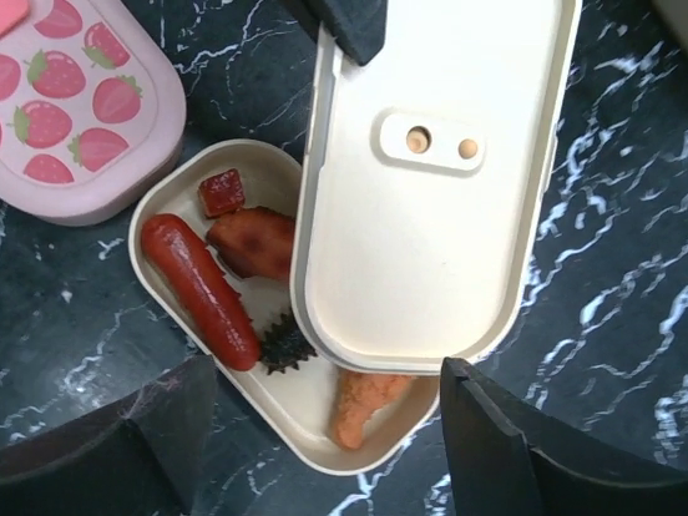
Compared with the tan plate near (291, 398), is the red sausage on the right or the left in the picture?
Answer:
left
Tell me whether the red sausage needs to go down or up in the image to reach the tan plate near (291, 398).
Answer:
down
